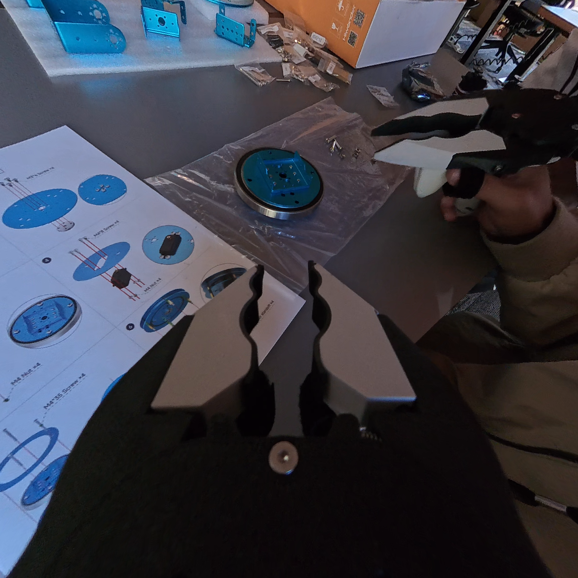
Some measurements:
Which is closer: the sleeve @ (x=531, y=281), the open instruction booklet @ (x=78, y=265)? the open instruction booklet
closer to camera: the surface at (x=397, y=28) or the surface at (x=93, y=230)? the surface at (x=93, y=230)
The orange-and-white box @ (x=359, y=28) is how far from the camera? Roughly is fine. 0.40 m
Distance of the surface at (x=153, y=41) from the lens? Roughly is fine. 0.32 m
